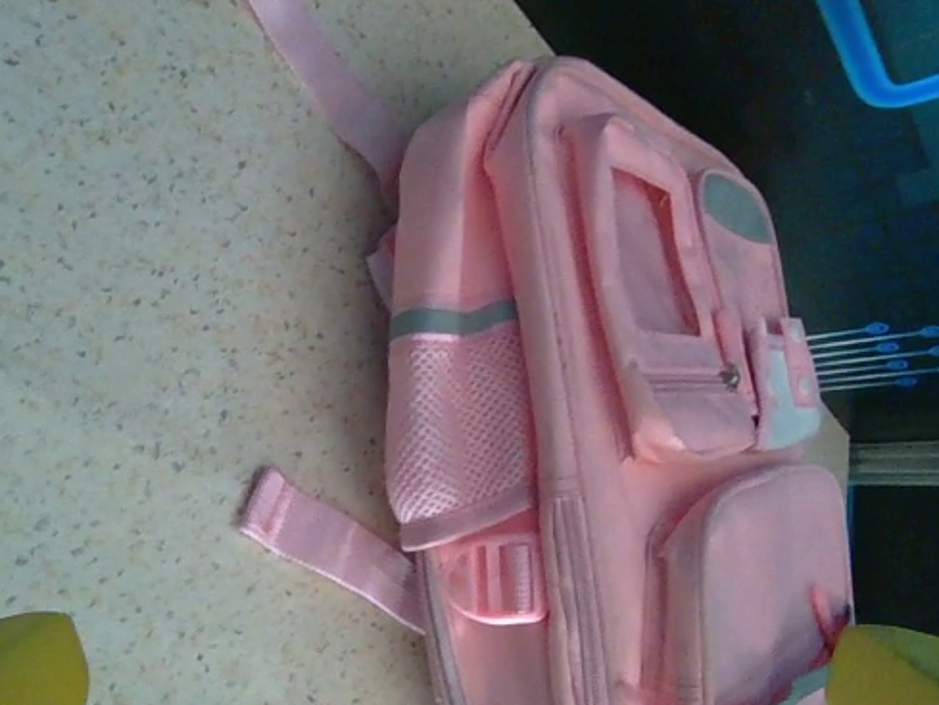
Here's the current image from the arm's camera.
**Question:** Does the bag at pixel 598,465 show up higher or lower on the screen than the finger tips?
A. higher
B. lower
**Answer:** A

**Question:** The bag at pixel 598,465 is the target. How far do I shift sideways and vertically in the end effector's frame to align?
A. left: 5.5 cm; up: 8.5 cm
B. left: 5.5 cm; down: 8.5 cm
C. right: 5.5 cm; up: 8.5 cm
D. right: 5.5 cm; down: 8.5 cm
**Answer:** D

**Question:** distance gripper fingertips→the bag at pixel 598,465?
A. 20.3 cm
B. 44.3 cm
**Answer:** A

